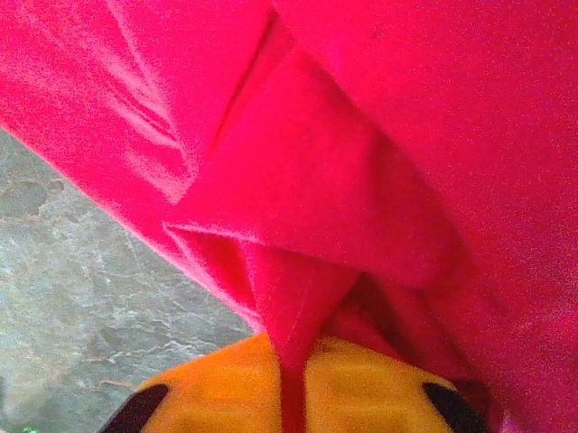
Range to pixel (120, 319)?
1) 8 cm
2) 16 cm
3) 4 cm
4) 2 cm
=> 2
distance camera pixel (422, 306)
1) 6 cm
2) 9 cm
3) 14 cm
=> 2
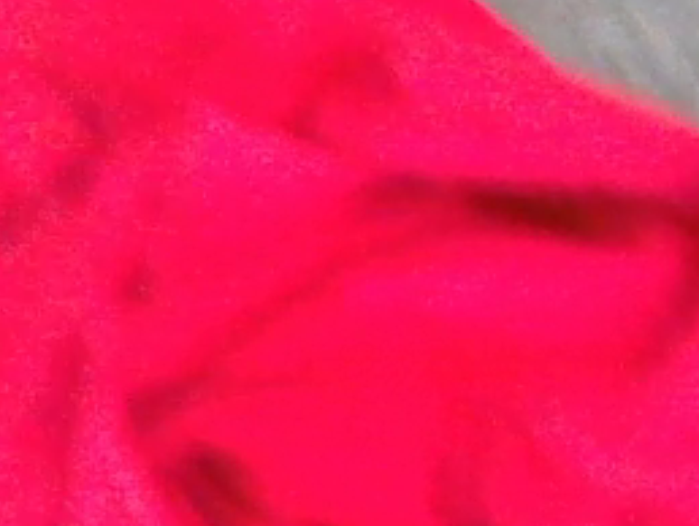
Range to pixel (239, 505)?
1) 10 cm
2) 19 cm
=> 2
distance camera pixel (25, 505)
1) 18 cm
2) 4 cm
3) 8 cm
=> 1
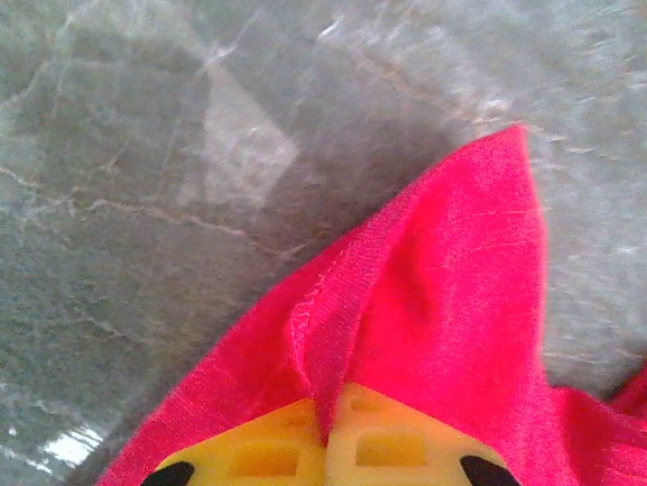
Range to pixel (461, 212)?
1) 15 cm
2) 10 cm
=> 2
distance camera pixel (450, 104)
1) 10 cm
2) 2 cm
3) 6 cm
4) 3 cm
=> 1
